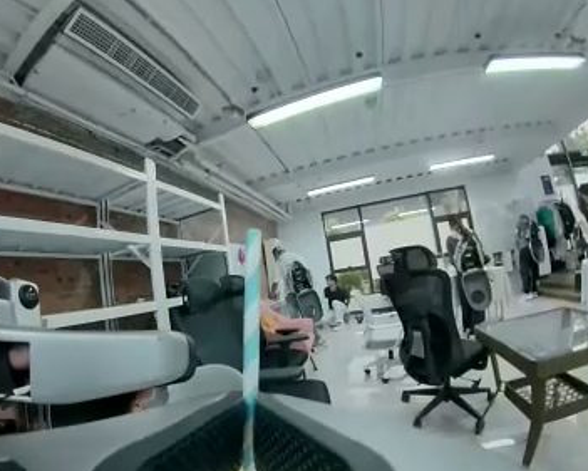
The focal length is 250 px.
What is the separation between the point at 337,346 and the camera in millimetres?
3131

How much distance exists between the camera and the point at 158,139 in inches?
82.84

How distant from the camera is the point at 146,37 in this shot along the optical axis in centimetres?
133.4

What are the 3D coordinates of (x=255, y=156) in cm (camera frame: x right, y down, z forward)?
(-52.1, -111.0, 346.1)

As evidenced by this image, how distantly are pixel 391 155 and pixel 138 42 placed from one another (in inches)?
139.45

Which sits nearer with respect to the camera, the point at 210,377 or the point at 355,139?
the point at 210,377

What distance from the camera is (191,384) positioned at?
71.4 cm

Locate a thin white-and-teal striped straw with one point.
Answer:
(250, 322)

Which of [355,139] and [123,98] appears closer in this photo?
[123,98]

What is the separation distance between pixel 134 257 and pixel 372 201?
168.78 inches

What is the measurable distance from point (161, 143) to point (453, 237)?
321.7cm

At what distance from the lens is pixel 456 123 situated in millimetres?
3268

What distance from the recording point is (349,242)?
4989mm

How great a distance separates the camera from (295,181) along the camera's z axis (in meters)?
4.182

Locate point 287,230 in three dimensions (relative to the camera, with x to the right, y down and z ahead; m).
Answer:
(-0.138, -0.109, 5.345)

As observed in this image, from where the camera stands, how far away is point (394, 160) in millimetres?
3944

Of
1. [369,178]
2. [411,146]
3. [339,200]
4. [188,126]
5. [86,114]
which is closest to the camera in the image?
[86,114]

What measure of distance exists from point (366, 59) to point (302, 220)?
138.22 inches
